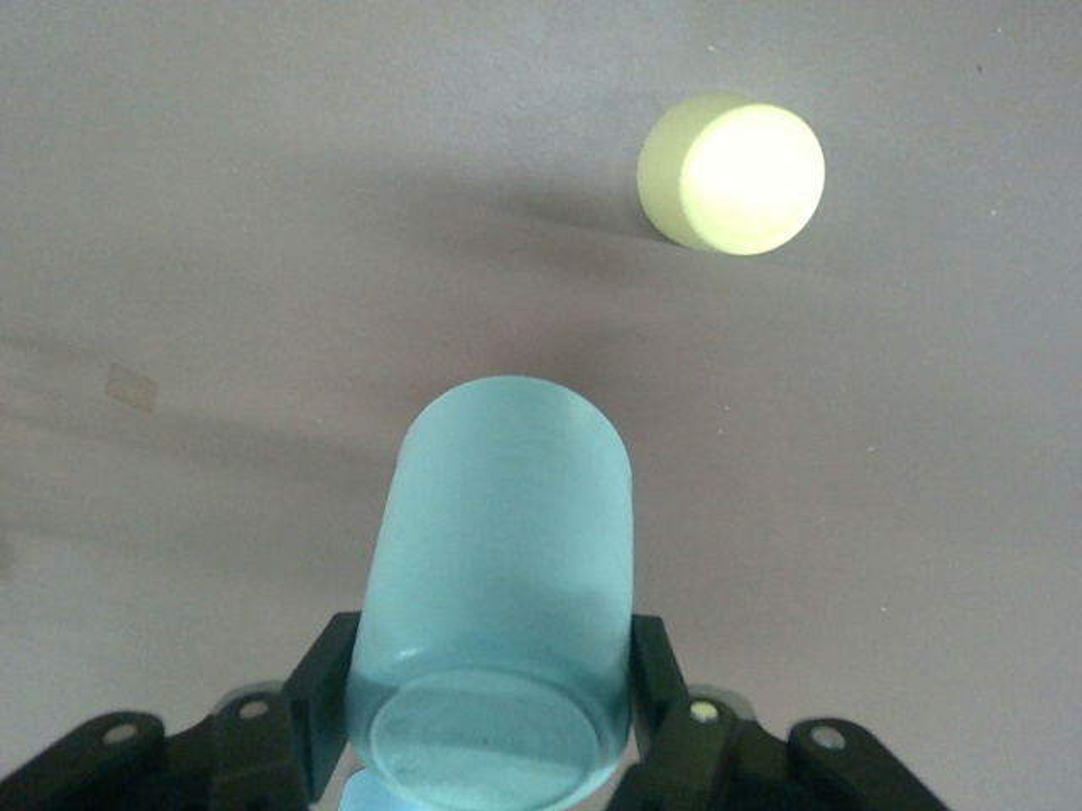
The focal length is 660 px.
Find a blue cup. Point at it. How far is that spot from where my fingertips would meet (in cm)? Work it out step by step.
Where the fingertips would meet: pixel (502, 646), depth ≈ 16.4 cm
Blue cup: pixel (491, 702), depth ≈ 11.8 cm
Ahead = object depth − fingertip depth = 11.8 − 16.4 = -4.6 cm
Right of the fingertips ≈ 0.1 cm
Down from the fingertips ≈ -0.6 cm
Distance = √(ahead² + right² + down²) = √((-4.6)² + 0.1² + (-0.6)²) = 4.6 cm
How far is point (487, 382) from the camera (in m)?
0.18
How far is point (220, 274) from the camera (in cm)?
36.3
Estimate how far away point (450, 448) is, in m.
0.16
